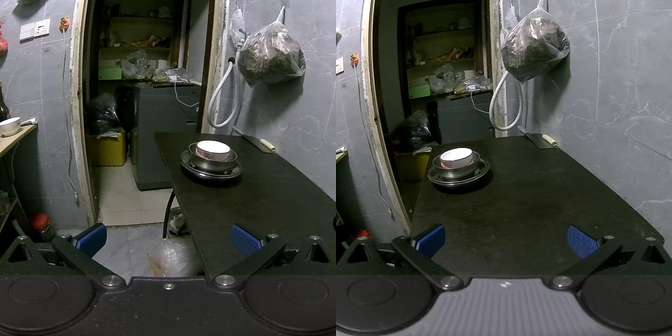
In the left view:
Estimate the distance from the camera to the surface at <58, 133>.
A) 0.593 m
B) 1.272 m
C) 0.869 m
C) 0.869 m
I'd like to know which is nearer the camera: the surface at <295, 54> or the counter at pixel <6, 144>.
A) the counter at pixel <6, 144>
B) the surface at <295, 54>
B) the surface at <295, 54>
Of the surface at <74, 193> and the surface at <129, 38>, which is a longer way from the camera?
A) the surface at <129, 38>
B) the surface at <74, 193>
A) the surface at <129, 38>
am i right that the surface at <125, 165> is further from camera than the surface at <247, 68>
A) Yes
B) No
A) Yes
